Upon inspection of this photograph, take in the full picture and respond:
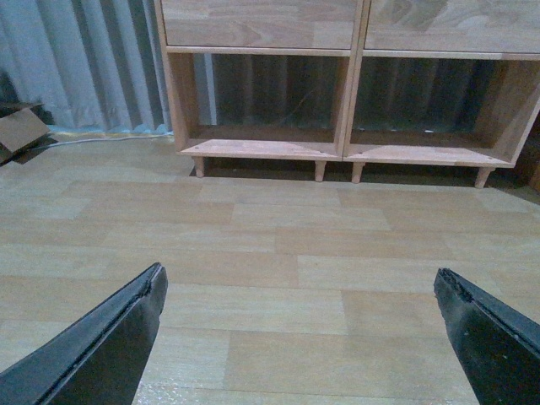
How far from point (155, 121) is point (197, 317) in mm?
1191

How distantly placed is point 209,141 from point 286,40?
0.505 meters

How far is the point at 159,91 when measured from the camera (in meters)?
1.552

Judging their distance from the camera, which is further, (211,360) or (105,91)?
(105,91)

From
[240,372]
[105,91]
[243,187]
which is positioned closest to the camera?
[240,372]

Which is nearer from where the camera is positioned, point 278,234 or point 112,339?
point 112,339

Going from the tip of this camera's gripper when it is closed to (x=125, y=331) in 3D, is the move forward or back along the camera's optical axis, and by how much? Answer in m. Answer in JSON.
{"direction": "back", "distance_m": 0.024}

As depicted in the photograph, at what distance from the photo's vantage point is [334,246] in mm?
942

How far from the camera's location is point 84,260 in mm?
874

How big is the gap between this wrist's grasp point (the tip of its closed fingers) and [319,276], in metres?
0.768

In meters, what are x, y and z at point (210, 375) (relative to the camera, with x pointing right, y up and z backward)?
(-0.109, -0.311, -0.619)

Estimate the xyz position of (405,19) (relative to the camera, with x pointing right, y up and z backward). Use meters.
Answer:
(0.379, 0.524, -0.932)

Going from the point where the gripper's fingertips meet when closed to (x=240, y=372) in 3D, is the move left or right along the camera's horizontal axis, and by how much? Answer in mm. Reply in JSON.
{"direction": "left", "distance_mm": 64}

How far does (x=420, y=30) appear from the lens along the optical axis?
943 mm

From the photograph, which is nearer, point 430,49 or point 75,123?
point 430,49

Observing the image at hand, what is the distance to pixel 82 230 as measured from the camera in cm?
98.0

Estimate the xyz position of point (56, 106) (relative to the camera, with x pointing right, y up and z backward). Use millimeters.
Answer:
(-1016, 481, -1593)

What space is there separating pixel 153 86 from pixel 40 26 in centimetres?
49.2

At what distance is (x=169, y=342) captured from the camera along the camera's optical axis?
2.212ft

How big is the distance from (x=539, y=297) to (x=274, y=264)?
638mm

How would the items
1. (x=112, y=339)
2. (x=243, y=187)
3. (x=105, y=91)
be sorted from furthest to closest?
1. (x=105, y=91)
2. (x=243, y=187)
3. (x=112, y=339)

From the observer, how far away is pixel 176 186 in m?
1.211

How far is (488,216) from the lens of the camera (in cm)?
107.6

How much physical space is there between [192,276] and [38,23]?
1.329m

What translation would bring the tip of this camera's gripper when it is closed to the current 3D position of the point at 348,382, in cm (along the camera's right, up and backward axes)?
(13.5, -30.0, -51.2)

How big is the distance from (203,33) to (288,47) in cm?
24.9

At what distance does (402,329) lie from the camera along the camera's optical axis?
2.337 ft
